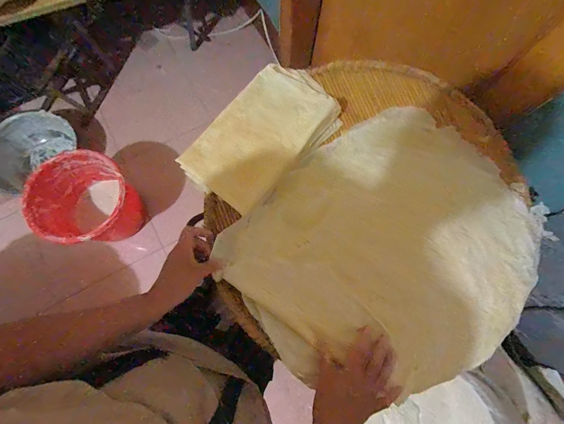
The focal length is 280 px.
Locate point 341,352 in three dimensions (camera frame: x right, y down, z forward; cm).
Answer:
(10.0, 23.8, 47.2)

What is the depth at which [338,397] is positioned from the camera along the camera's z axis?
0.440 meters

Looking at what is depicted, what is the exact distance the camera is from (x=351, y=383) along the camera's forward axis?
44.8 cm

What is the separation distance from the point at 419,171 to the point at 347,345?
0.349 m

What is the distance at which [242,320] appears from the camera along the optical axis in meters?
0.491

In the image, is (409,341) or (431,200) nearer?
(409,341)

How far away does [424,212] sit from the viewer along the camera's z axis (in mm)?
520

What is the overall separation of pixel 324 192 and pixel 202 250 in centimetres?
24.4

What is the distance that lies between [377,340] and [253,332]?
8.42 inches

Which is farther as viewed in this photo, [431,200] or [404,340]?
[431,200]

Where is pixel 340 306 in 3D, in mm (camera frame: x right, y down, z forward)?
(105, 168, 497)

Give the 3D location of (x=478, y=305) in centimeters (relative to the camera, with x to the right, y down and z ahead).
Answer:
(34.0, 16.2, 48.3)

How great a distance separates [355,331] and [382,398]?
10.2cm

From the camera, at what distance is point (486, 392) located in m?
0.628

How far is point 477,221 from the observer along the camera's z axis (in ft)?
1.681

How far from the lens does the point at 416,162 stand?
540 mm

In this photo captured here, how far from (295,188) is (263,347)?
0.288 m

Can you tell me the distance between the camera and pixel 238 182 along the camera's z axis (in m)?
0.500

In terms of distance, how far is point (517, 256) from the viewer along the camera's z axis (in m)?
0.503

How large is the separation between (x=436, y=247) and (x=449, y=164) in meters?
0.165

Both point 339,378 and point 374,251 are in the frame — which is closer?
point 339,378
